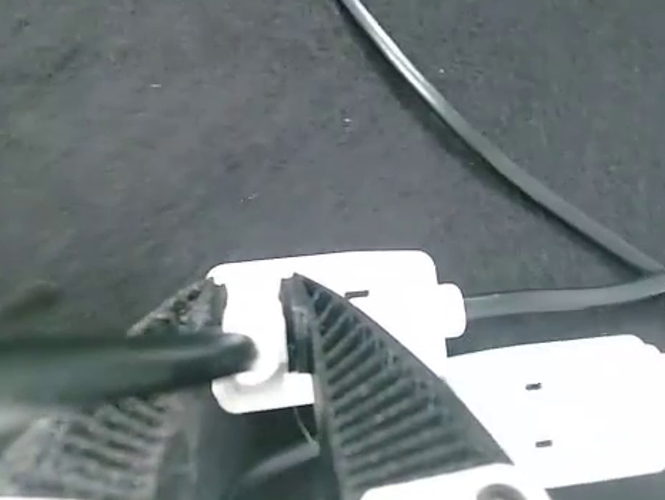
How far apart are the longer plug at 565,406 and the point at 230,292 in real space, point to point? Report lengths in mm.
Somewhere around 73 mm.
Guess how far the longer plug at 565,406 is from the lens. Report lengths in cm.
About 13.9 cm from the camera.
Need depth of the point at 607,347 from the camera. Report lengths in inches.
Depth: 5.8 in.
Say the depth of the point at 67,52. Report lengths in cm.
Its depth is about 15.3 cm.
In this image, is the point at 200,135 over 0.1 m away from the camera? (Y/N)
Y.
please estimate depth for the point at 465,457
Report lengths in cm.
It's about 8.7 cm away.
